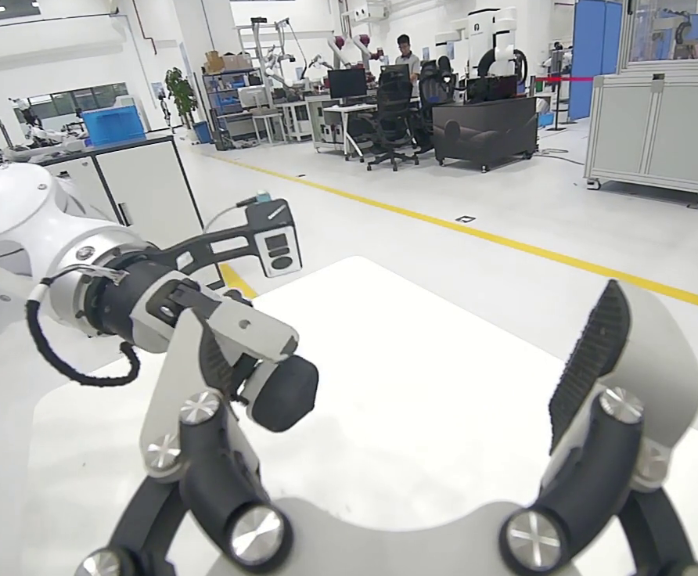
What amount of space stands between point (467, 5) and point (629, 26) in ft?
14.762

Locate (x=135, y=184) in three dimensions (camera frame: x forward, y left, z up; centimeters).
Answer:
(189.9, 105.4, 52.1)

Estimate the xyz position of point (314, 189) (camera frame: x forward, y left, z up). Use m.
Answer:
(3.986, 0.347, 1.057)

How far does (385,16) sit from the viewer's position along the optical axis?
6.296 metres

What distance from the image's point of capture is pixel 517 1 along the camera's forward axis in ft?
17.622

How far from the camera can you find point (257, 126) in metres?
5.989

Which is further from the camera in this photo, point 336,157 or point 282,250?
point 336,157

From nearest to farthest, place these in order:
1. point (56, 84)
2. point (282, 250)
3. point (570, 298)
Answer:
point (282, 250), point (570, 298), point (56, 84)

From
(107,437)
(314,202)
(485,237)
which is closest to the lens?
(107,437)

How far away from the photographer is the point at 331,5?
661.5 cm

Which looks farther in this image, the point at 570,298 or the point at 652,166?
the point at 652,166

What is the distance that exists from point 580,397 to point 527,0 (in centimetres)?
733.8

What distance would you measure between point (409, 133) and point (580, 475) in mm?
4739

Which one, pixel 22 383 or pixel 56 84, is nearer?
pixel 22 383

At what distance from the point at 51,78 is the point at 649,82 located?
307.96 inches

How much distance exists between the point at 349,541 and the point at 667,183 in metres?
3.392

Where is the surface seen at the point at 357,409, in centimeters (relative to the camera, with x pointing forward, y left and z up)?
(44.9, -1.2, -14.3)

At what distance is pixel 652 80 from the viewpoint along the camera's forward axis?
227.3cm

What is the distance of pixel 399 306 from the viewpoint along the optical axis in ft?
2.048

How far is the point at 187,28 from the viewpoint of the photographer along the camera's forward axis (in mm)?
4905

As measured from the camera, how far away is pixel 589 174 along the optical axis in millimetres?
2944

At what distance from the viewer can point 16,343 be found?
2.309 meters

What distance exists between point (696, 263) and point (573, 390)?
243.1cm
